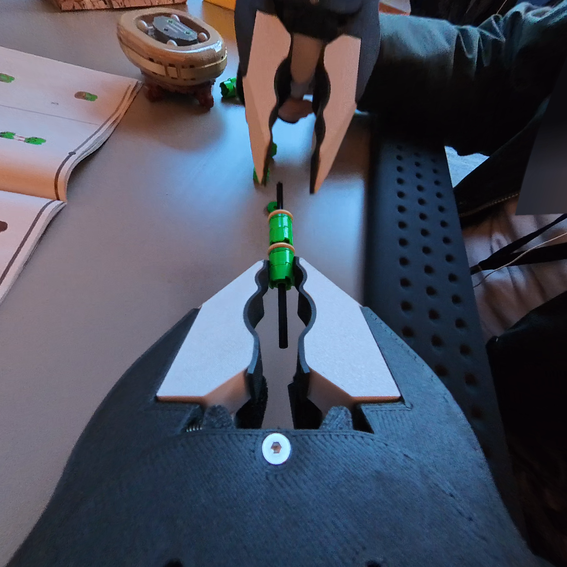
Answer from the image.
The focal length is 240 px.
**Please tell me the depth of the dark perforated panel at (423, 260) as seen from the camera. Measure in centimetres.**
Roughly 21.1cm.

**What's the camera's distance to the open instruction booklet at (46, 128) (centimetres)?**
That's 21.1cm.

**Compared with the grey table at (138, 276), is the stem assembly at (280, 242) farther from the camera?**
no

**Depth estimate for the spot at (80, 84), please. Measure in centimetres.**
About 25.5cm.

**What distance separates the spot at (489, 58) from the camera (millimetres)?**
266mm.

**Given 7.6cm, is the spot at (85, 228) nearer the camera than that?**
no

